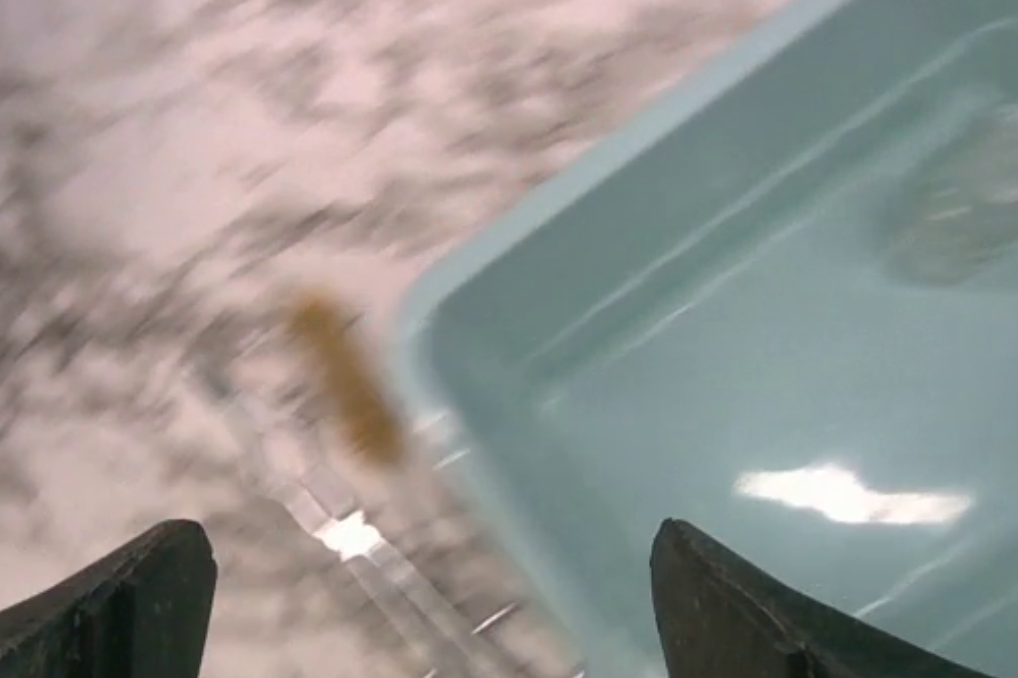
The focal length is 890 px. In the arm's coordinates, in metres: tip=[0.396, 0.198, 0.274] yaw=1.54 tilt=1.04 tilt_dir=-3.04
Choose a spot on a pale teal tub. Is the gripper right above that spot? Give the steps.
Pale teal tub: pixel (1002, 450)
Spot straight below the gripper: (527, 546)
Error right in the image ≈ 0.177 m
Error up in the image ≈ 0.038 m
Image right, in the arm's axes = (cos(yaw), sin(yaw)) = (cos(1.54), sin(1.54)) = (0.031, 1.000)
Image up, in the arm's axes = (-sin(yaw), cos(yaw)) = (-1.000, 0.031)
Move = error right × image right + error up × image up = 0.177 × (0.031, 1.000) + 0.038 × (-1.000, 0.031) = (-0.033, 0.178) m
Goal = tip + move = (0.396, 0.198) + (-0.033, 0.178) = (0.363, 0.376) m
Distance to move = √((-0.033)² + 0.178²) = 0.181 m
Lined up (within 0.02 m)? 0.181 ≥ 0.02, so no
